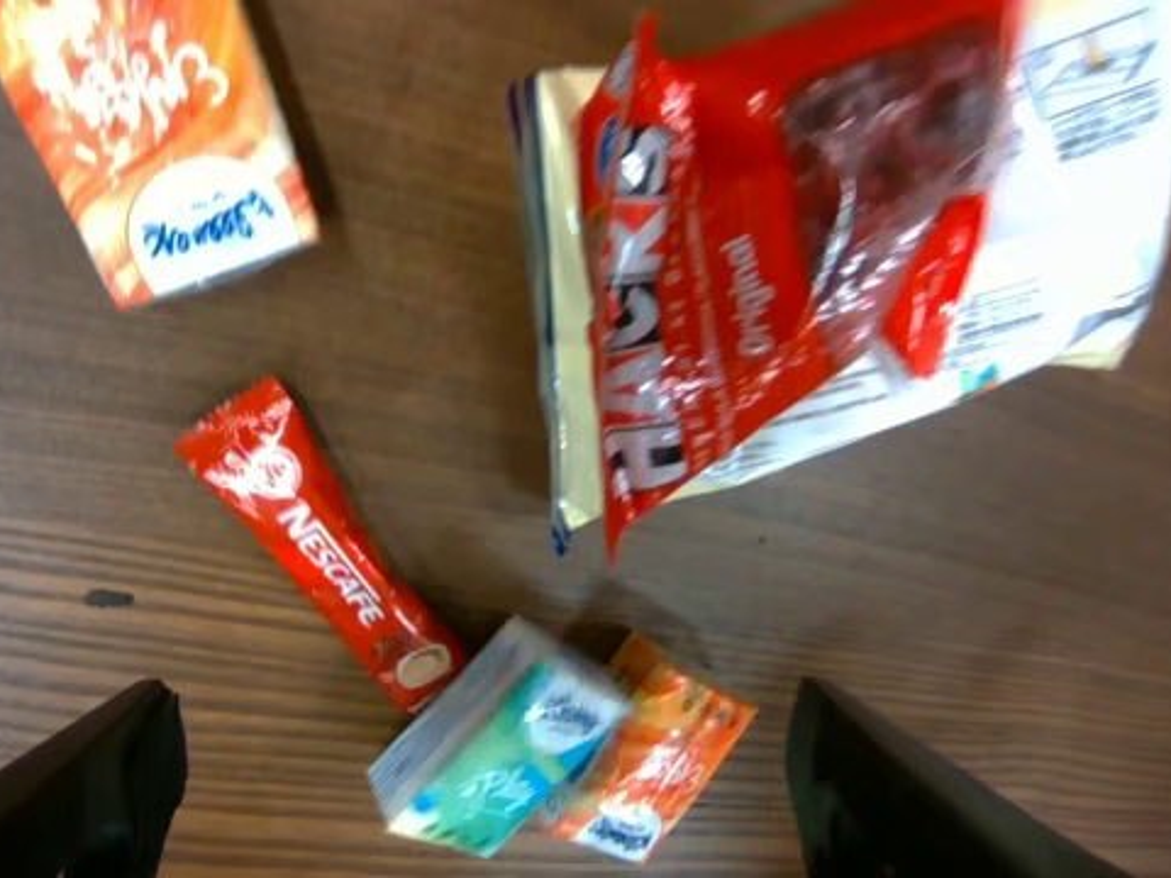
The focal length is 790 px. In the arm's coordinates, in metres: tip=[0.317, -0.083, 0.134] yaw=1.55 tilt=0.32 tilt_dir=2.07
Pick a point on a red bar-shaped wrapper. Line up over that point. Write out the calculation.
Red bar-shaped wrapper: at (250, 452)
Where the gripper would land: (341, 411)
Offset right in the image ~ -0.026 m
Offset up in the image ~ -0.006 m
Image right, in the arm's axes = (cos(yaw), sin(yaw)) = (cos(1.55), sin(1.55)) = (0.021, 1.000)
Image up, in the arm's axes = (-sin(yaw), cos(yaw)) = (-1.000, 0.021)
Move = offset right * image right + offset up * image up = -0.026 * (0.021, 1.000) + (-0.006) * (-1.000, 0.021) = (0.005, -0.026) m
New position = tip + move = (0.317, -0.083) + (0.005, -0.026) = (0.322, -0.109) m
Length of the move = sqrt(0.005**2 + (-0.026)**2) = 0.026 m
Lined up before moving (within 0.02 m)? 0.026 >= 0.02, so no
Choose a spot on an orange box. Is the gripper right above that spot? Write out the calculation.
Orange box: at (135, 81)
Where the gripper would land: (341, 411)
Offset right in the image ~ -0.044 m
Offset up in the image ~ 0.084 m
Image right, in the arm's axes = (cos(yaw), sin(yaw)) = (cos(1.55), sin(1.55)) = (0.021, 1.000)
Image up, in the arm's axes = (-sin(yaw), cos(yaw)) = (-1.000, 0.021)
Move = offset right * image right + offset up * image up = -0.044 * (0.021, 1.000) + 0.084 * (-1.000, 0.021) = (-0.085, -0.042) m
New position = tip + move = (0.317, -0.083) + (-0.085, -0.042) = (0.232, -0.125) m
Length of the move = sqrt((-0.085)**2 + (-0.042)**2) = 0.095 m
Lined up (within 0.02 m)? 0.095 >= 0.02, so no
